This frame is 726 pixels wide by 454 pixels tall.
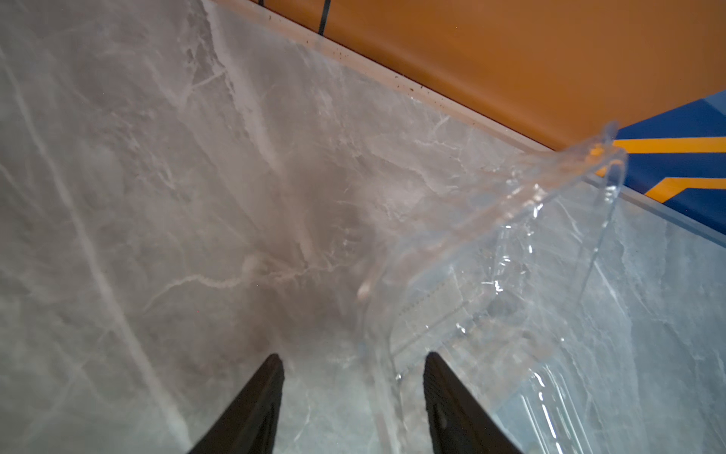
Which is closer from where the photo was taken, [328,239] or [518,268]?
[328,239]

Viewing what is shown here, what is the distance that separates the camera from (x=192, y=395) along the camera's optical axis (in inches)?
3.81

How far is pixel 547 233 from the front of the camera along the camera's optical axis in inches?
6.48

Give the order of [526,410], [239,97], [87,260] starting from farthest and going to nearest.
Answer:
[526,410]
[239,97]
[87,260]

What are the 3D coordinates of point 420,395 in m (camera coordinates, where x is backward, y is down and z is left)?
(-0.125, 0.079, -0.032)

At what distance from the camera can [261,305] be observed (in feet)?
0.353

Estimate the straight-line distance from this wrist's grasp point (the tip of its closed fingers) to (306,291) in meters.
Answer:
0.037

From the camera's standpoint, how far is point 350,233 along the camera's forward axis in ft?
0.406

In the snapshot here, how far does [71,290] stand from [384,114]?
0.148 metres

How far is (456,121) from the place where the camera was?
0.506 feet

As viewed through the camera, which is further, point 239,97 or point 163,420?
point 239,97

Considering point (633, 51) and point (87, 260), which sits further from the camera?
point (633, 51)

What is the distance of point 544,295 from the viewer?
6.19 inches

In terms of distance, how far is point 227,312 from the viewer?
0.103m

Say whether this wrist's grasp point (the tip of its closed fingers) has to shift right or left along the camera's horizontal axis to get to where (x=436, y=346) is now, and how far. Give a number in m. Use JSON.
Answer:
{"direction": "right", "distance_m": 0.041}

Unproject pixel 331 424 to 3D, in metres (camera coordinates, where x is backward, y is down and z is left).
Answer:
(-0.111, 0.082, 0.011)

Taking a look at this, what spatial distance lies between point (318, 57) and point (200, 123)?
65mm

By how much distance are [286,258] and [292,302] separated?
0.72 inches

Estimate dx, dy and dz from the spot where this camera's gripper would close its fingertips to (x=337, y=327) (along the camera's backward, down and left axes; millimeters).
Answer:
(-21, -6, 9)

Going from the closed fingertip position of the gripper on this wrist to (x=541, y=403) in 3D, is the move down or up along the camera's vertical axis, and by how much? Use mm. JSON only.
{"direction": "down", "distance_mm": 47}

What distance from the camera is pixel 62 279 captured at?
0.291ft

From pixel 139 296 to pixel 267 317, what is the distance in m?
0.047

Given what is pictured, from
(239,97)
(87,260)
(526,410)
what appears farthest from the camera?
(526,410)

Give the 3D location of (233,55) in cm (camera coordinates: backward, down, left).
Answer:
(-11.7, -7.2, 5.7)

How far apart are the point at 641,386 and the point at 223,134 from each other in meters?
0.300

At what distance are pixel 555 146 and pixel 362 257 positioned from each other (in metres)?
0.177

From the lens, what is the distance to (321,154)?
124 mm
